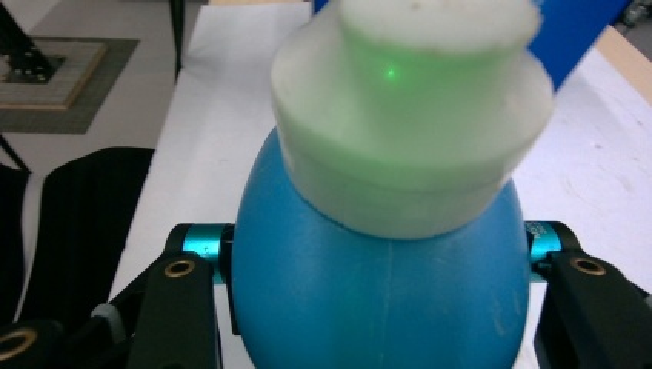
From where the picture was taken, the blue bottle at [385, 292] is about 6.2 cm away.
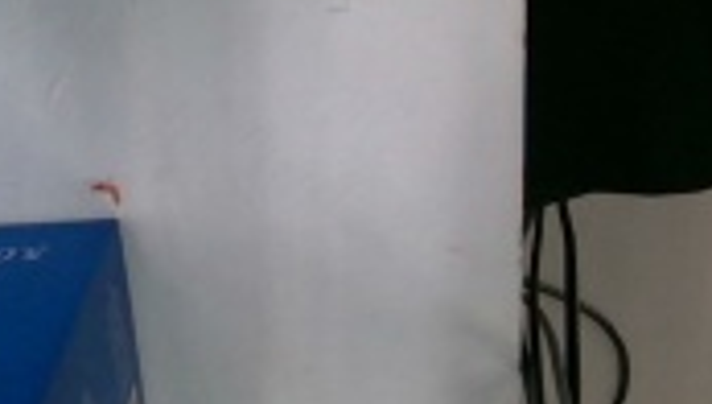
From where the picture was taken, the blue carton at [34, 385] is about 21.1 cm away.
